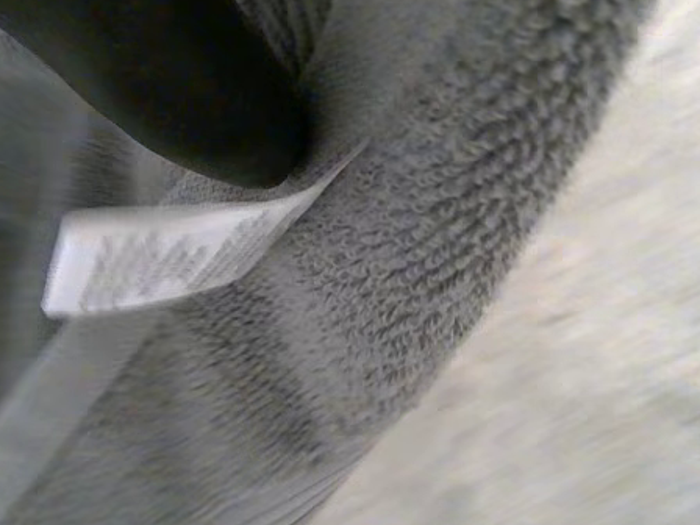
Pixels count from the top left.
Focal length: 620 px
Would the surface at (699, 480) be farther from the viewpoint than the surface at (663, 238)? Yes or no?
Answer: no
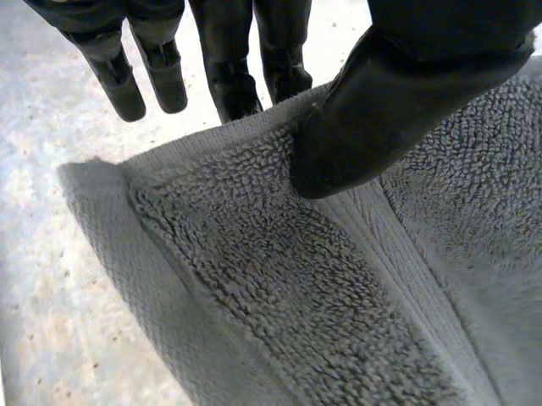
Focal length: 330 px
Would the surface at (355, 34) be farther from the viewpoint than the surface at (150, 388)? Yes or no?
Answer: yes
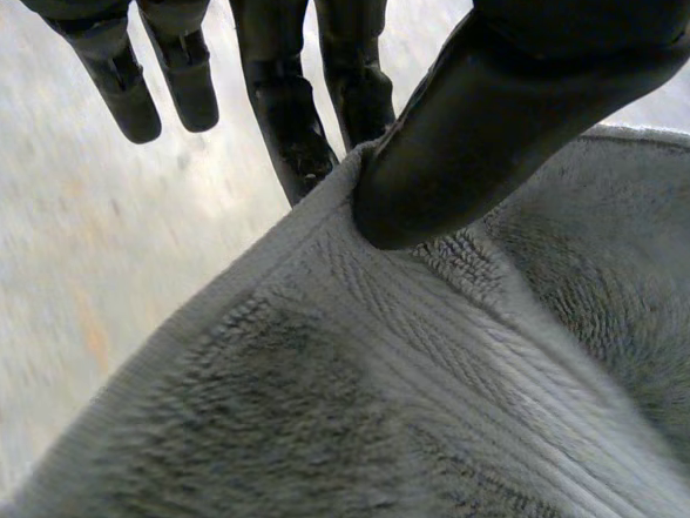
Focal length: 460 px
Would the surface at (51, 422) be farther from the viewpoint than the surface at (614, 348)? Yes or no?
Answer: yes
